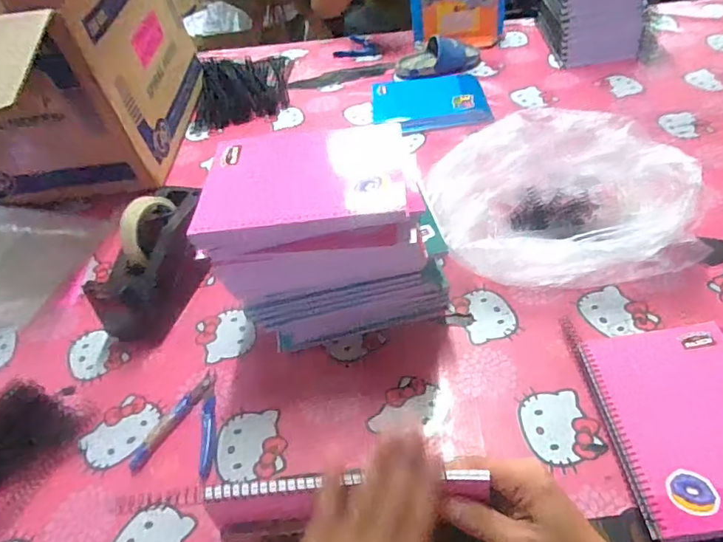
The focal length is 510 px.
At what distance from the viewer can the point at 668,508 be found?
414 millimetres

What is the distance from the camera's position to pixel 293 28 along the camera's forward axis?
2.562 meters

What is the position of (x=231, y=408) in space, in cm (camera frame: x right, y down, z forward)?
(-14.4, 15.4, 58.0)

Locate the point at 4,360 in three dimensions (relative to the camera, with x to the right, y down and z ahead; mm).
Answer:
(-461, 117, 695)

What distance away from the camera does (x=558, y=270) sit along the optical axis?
1.902 feet

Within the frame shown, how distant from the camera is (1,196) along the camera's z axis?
901 millimetres

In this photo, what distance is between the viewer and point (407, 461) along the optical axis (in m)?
0.328

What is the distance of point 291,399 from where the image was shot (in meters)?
0.582

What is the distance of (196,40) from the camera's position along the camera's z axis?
251.5cm

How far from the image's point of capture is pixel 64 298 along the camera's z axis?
748 millimetres

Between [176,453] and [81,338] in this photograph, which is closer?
[176,453]

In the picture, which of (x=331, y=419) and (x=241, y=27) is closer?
(x=331, y=419)

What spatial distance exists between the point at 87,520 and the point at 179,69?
0.835 meters

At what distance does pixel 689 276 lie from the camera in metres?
0.605

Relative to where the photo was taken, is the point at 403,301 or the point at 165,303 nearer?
the point at 403,301

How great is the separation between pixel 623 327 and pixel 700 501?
0.672 feet

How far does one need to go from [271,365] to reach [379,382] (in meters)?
0.133

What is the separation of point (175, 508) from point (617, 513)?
1.378 ft

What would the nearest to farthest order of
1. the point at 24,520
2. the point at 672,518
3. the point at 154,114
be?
the point at 672,518 < the point at 24,520 < the point at 154,114

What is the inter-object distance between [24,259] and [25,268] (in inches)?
0.83

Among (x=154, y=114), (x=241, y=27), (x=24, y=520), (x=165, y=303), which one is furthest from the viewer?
(x=241, y=27)

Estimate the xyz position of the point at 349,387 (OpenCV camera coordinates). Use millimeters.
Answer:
(-12, 133, 582)

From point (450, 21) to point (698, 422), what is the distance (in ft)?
3.117
